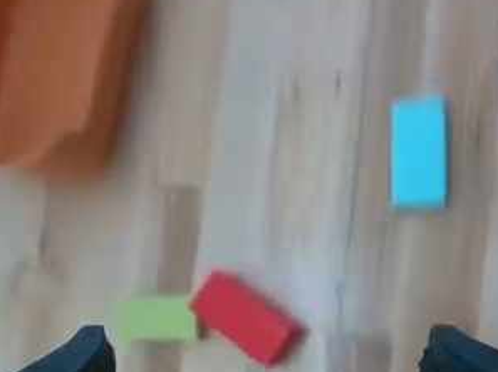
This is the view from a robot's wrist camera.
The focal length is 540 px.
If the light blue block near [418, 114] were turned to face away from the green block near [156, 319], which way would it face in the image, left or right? right
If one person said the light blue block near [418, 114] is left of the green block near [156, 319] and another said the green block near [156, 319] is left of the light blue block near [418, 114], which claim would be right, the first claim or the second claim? the second claim
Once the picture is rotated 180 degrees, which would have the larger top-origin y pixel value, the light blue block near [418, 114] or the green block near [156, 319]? the light blue block
